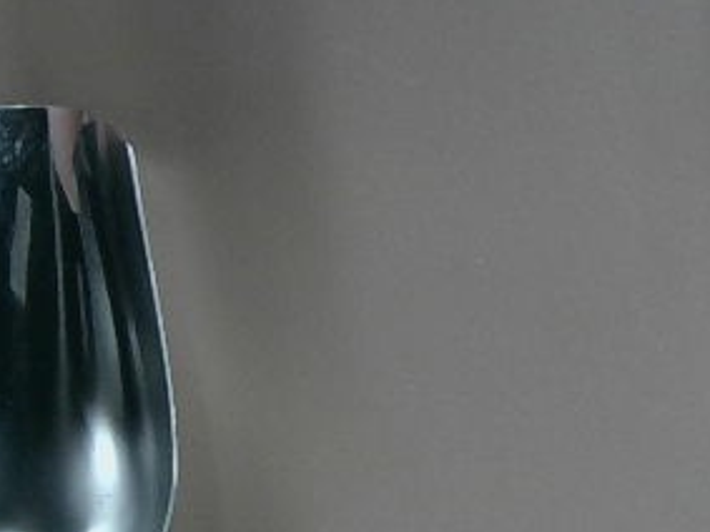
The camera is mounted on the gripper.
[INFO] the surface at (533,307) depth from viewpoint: 329 millimetres
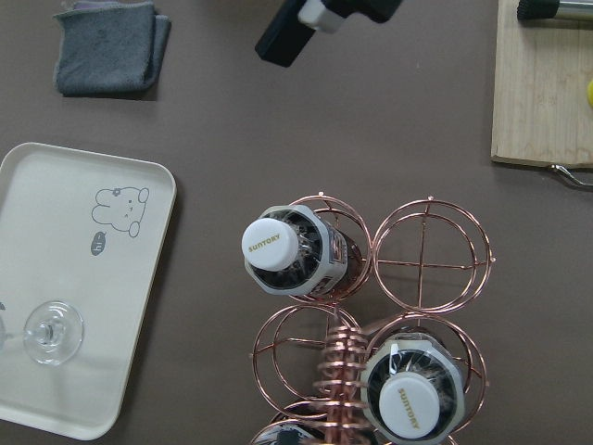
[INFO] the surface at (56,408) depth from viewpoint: 463 millimetres
